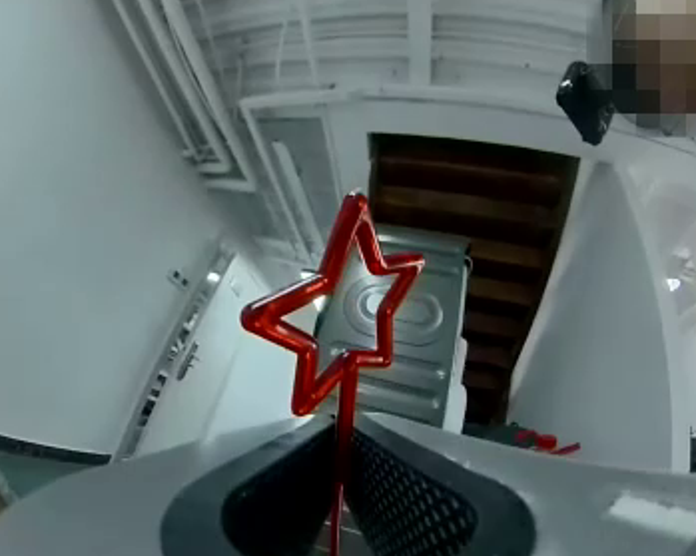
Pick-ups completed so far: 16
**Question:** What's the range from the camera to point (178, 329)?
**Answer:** 2.20 meters from the camera.

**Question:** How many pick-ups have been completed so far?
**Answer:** 16 pick-ups

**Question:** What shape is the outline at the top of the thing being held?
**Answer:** A five-pointed star

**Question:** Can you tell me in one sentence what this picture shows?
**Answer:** A gripper with dark, textured fingers holds a shiny red star on a stick in a pale room, with a grey ribbed metal surface and a dark opening with brown slats behind it.

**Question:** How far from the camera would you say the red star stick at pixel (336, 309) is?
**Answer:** About 1.09 meters.

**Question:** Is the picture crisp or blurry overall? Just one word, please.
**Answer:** Blurry

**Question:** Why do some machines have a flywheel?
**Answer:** A flywheel stores rotational energy, which helps keep the machine's speed steady.

